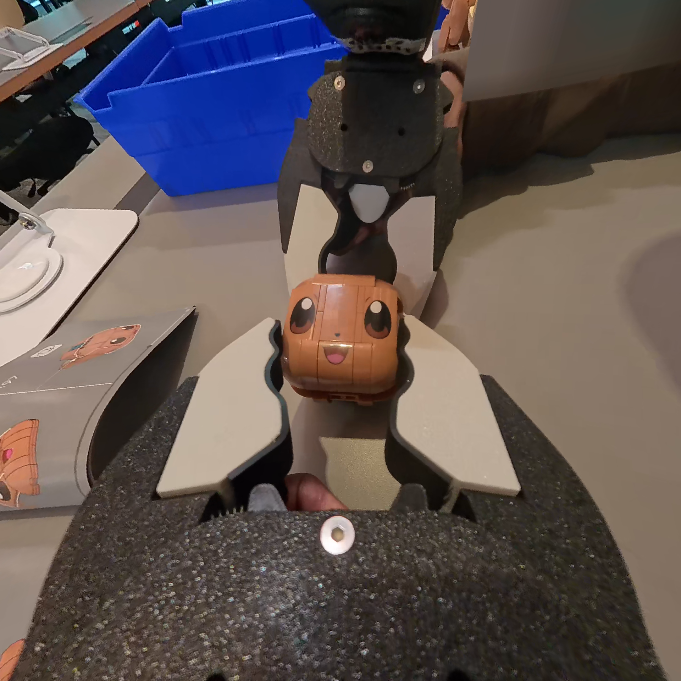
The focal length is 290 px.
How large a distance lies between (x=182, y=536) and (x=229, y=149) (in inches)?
13.06

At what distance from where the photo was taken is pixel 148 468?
64 mm

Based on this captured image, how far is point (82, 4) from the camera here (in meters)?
1.627

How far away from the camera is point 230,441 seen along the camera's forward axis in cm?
7.0

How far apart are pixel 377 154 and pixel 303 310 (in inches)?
3.71

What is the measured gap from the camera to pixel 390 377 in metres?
0.130

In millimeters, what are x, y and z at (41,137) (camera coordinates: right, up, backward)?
(-1593, 1082, -1523)

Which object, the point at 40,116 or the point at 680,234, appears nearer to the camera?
the point at 680,234

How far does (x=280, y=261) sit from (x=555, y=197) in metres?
0.242

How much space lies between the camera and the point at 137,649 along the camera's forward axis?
0.126 feet

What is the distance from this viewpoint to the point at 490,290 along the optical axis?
8.18 inches

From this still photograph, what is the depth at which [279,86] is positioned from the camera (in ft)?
0.756

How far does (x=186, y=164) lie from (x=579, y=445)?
0.401 metres

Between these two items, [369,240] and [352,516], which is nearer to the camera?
[352,516]

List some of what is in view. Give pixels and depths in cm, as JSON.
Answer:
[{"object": "grey table", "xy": [552, 331], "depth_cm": 18.6}, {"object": "white tray", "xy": [92, 236], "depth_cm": 32.0}, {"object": "brown sleeve", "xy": [552, 121], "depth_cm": 22.9}, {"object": "blue bin", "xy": [206, 110], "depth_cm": 24.9}, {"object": "open instruction booklet", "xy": [73, 387], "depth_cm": 17.0}]

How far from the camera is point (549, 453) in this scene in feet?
0.222

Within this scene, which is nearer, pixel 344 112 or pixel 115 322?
pixel 344 112

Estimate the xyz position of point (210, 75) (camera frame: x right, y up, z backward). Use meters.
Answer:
(-0.103, 0.209, -0.226)
